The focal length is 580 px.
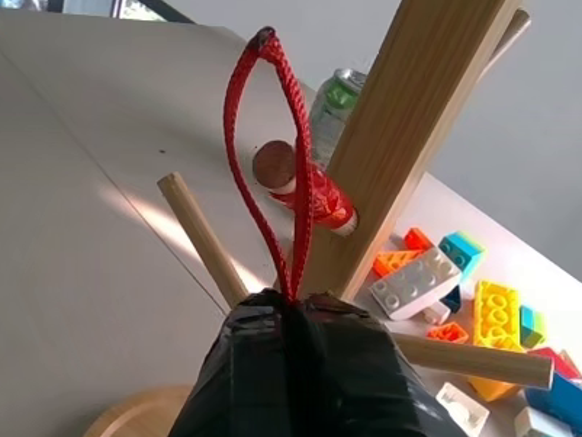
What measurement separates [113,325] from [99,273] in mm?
45

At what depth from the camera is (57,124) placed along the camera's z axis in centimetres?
48.1

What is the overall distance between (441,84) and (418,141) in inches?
0.56

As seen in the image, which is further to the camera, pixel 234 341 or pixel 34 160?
pixel 34 160

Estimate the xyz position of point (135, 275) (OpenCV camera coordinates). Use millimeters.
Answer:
(-101, 37, 361)

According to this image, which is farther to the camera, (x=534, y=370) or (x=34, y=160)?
(x=34, y=160)

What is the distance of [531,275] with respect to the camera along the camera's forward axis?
2.189 ft

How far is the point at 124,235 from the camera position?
15.40 inches

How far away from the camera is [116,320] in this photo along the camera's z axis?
12.62 inches

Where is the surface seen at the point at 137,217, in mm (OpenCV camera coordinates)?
(-114, -1, 416)

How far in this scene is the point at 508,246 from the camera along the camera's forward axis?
70.9cm

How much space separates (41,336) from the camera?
28.9cm

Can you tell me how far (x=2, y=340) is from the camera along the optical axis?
0.905ft

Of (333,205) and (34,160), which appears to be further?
(34,160)

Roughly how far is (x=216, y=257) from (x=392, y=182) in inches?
2.28

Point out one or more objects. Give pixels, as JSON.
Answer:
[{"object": "keychain", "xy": [270, 148]}]

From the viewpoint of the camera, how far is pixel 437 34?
14.1cm

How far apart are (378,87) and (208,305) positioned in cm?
24.5
